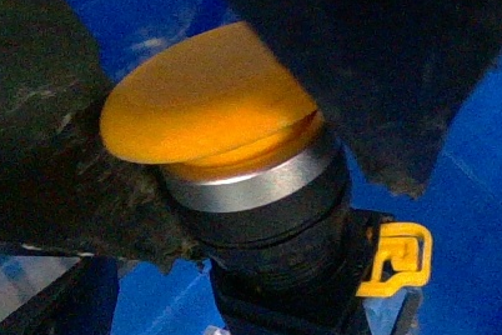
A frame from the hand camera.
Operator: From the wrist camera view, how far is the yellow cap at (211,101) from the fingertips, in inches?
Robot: My estimate: 1.9 inches.
